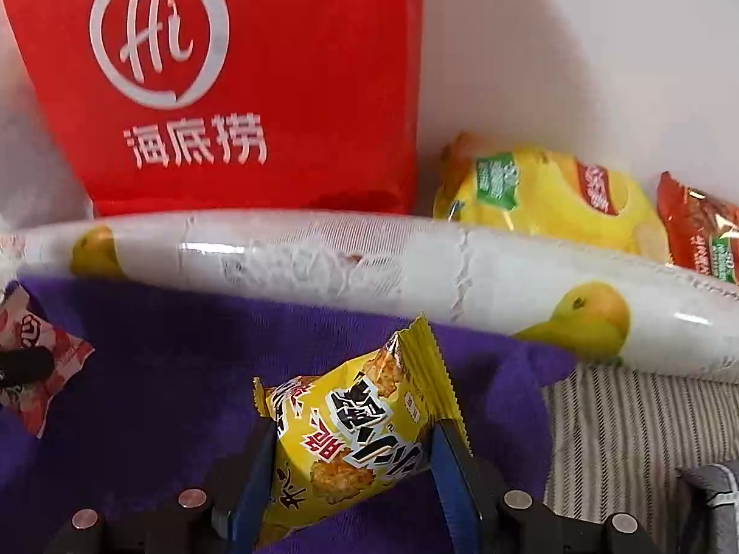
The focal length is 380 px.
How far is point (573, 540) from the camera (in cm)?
6.2
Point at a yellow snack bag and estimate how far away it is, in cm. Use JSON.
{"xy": [353, 427], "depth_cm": 9.7}
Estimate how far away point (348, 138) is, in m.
0.15
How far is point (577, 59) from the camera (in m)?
0.17
